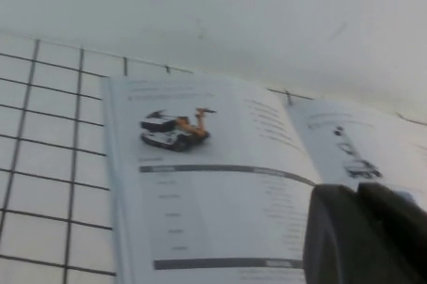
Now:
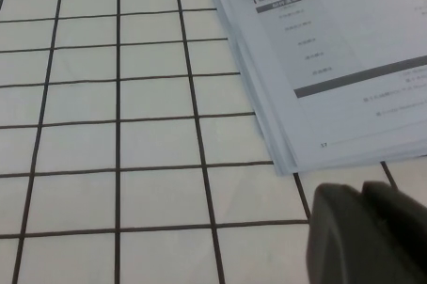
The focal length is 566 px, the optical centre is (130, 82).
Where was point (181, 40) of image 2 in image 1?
[69, 181]
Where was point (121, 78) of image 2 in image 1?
[8, 209]
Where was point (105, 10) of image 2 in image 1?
[7, 131]
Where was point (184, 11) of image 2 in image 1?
[78, 151]
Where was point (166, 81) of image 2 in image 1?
[47, 222]
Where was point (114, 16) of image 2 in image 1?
[14, 139]
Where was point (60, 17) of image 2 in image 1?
out of view
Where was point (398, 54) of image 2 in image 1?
[240, 248]
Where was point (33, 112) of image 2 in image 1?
out of view
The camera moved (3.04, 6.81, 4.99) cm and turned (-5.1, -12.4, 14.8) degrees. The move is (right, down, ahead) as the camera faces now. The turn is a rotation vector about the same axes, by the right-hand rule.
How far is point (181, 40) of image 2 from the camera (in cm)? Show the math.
Same point in image 1: (69, 181)
Lens distortion: small
Without the rotation = (69, 181) rotated by (5.1, 12.4, -14.8) degrees = (211, 127)
Disparity in y = 127 − 40 = 87 px
Pixels from centre = 127 − 82 = 45 px
Depth = (focal length × move down − pixels from centre × move ahead) ÷ disparity = (566 × 6.81 − 45 × 4.99) ÷ 87 = (3854.46 − 224.55) ÷ 87 = 3629.91 ÷ 87 = 41.7 cm
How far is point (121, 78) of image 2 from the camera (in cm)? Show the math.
Same point in image 1: (8, 209)
Lens distortion: small
Without the rotation = (8, 209) rotated by (5.1, 12.4, -14.8) degrees = (161, 166)
Disparity in y = 166 − 78 = 88 px
Pixels from centre = 166 − 82 = 84 px
Depth = (focal length × move down − pixels from centre × move ahead) ÷ disparity = (566 × 6.81 − 84 × 4.99) ÷ 88 = (3854.46 − 419.16) ÷ 88 = 3435.3 ÷ 88 = 39.0 cm
